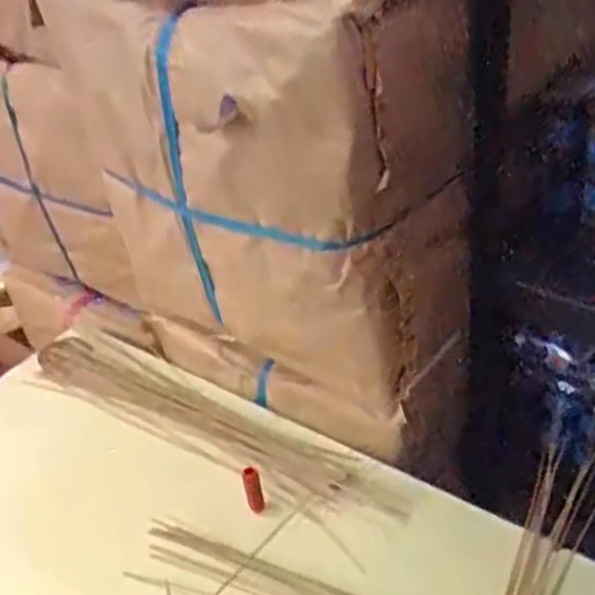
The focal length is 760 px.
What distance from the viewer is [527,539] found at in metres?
0.72

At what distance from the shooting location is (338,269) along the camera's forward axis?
688 mm

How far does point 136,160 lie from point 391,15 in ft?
1.60

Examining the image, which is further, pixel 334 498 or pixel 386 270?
pixel 334 498

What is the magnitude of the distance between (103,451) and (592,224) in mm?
616

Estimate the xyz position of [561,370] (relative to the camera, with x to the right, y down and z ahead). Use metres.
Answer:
(0.310, 0.085, 0.876)

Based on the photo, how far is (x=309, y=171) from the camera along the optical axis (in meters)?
0.64

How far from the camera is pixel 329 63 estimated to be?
559 millimetres

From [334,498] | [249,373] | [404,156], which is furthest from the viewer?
[249,373]

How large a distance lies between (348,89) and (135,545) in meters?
0.51

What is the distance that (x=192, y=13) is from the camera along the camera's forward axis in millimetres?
649

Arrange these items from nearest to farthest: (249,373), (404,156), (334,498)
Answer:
(404,156)
(334,498)
(249,373)

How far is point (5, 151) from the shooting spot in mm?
1021

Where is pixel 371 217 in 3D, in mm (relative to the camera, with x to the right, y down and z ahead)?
(65, -70, 670)

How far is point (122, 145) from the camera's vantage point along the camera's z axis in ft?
3.15

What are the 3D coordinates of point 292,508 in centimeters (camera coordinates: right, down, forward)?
(-0.5, 22.3, 79.9)

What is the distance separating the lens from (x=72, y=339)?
106.0cm

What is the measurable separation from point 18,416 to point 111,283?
0.808ft

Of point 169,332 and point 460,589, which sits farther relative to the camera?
point 169,332

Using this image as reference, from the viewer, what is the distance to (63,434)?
3.063 feet

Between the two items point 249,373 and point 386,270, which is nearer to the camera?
point 386,270

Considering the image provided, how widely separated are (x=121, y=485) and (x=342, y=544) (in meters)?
0.26

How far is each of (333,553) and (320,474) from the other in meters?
0.09
